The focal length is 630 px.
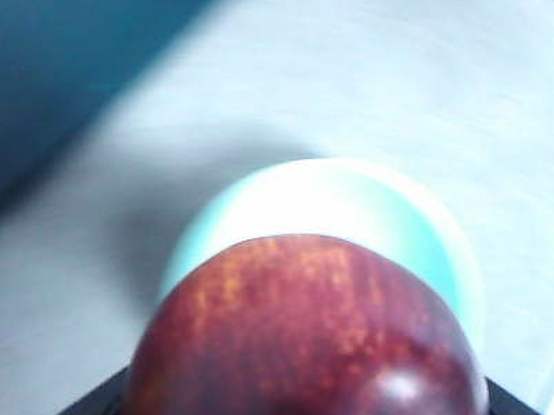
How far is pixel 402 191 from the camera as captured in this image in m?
0.28

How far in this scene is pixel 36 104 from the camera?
27.8cm

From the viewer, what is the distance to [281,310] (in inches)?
3.51

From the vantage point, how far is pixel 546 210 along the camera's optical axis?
337mm

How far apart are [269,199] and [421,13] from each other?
0.15m

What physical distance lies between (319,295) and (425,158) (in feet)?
0.81

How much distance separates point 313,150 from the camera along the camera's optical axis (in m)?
0.31

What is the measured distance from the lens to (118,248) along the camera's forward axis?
0.907 feet

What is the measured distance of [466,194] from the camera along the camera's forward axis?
0.33 meters

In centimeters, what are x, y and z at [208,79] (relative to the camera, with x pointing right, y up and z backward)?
(-3.3, 6.1, -30.3)

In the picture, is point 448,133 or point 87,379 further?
point 448,133

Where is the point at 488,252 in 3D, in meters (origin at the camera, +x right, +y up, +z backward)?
(0.109, -0.023, -0.322)

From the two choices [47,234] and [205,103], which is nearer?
[47,234]

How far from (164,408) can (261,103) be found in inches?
9.10

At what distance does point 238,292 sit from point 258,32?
242 millimetres

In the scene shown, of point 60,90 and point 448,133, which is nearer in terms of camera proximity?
point 60,90

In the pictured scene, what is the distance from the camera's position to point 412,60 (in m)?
0.34

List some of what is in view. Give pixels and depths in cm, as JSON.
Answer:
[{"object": "plum", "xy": [301, 399], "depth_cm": 8.1}]
